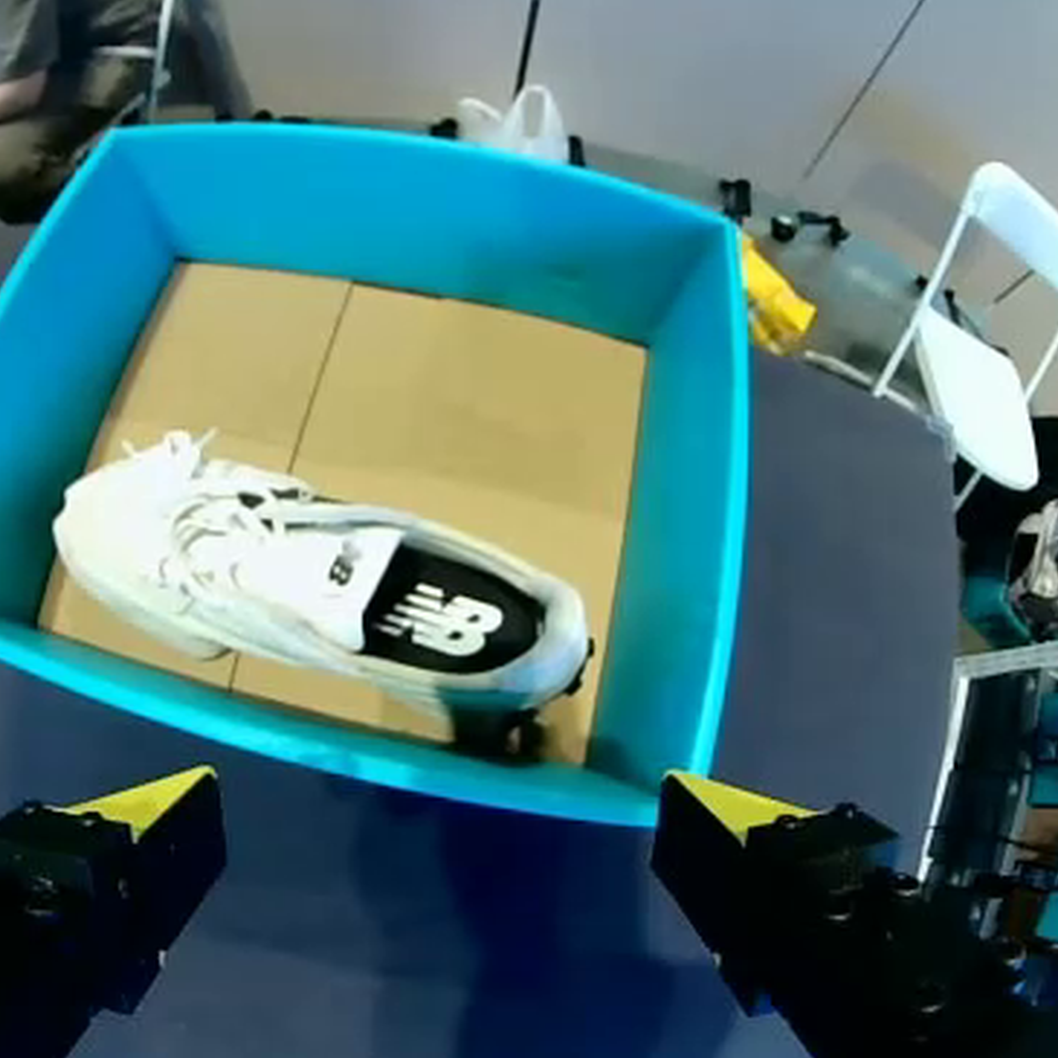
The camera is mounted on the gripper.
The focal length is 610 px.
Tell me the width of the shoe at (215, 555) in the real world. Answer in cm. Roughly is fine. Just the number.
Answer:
7
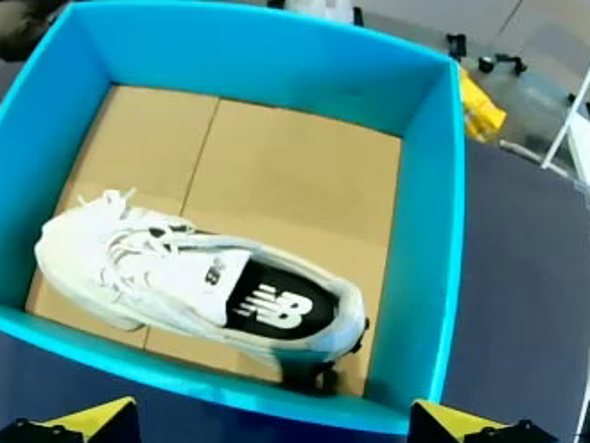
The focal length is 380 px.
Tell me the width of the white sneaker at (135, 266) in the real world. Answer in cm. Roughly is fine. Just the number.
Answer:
7
